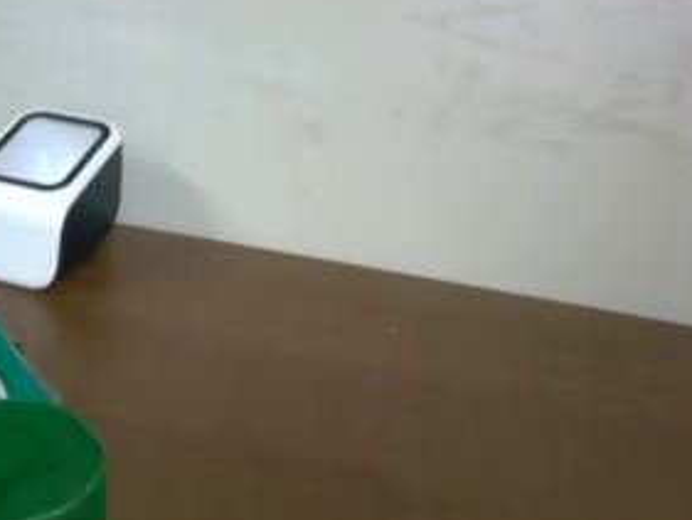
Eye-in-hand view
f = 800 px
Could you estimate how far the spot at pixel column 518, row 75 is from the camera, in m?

0.583

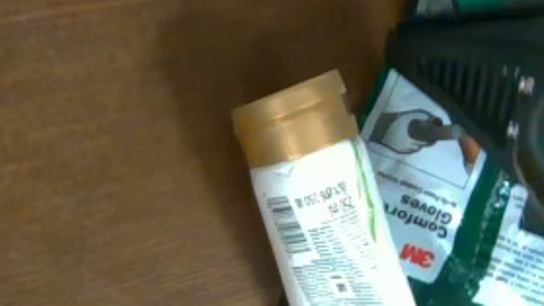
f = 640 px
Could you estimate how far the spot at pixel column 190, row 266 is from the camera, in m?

0.284

